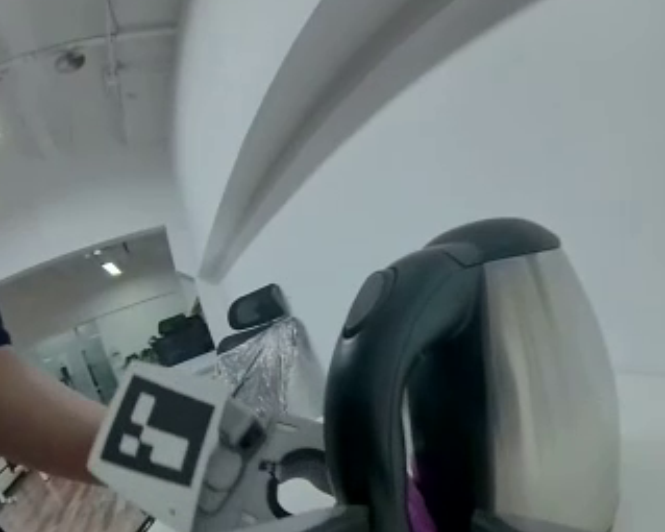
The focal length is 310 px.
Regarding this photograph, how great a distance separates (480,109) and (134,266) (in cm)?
589.7

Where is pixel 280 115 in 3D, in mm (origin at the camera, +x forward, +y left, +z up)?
(775, 131, 358)

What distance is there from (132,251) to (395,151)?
5749 mm

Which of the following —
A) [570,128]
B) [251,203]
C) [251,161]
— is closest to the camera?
[570,128]

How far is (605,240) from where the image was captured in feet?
0.934

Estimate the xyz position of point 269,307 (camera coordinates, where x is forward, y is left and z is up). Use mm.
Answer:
(1299, 255, -162)

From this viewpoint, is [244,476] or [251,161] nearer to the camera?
[244,476]

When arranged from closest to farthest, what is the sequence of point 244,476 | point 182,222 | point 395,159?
point 244,476
point 395,159
point 182,222

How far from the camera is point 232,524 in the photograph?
155 mm

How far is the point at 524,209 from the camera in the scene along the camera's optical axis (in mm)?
378

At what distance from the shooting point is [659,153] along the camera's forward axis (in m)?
0.220

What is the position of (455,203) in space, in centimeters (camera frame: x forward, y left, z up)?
(48.2, -18.8, 10.6)

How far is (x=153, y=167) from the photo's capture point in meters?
2.934

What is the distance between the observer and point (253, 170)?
1.072 meters

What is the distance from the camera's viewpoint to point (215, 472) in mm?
156

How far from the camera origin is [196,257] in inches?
100.56

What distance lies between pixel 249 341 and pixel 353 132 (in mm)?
898

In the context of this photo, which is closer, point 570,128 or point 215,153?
point 570,128

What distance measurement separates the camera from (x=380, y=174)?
636 mm

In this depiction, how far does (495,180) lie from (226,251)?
6.031 ft

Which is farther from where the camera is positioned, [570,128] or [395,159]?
[395,159]

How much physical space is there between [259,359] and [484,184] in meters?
1.021

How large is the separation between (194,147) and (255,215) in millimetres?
533
